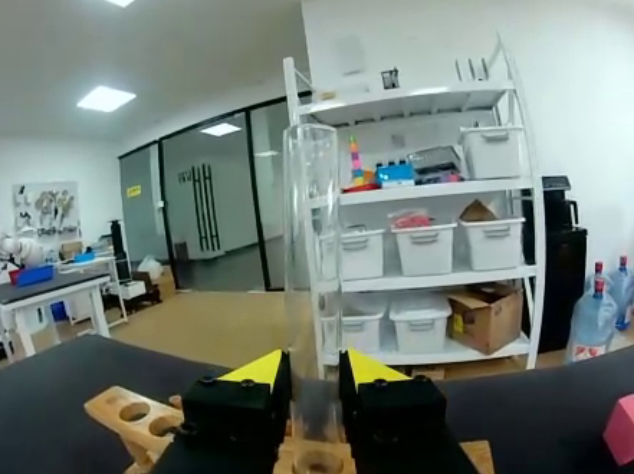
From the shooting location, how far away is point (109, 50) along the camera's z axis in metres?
1.96

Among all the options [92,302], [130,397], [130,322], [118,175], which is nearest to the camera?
[130,397]

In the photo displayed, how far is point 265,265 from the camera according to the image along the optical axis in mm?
3642

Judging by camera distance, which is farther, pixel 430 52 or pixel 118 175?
pixel 118 175

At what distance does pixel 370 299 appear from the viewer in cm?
168.9

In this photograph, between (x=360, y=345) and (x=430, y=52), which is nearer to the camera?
(x=360, y=345)

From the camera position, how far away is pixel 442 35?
1536mm

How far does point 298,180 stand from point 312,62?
2.10m

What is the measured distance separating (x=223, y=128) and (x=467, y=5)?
3081mm

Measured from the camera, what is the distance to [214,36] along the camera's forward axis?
2261 mm

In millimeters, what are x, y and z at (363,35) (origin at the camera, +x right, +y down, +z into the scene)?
(299, -1358, 1697)

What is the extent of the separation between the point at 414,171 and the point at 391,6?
1.26 meters

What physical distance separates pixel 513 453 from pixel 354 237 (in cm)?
126.0

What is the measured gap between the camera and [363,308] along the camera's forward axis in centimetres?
157.7

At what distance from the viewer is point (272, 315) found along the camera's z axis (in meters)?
2.78

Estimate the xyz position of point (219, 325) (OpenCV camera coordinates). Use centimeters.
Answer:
(-90.4, 81.2, 262.5)

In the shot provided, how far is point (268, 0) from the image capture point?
1.83 metres

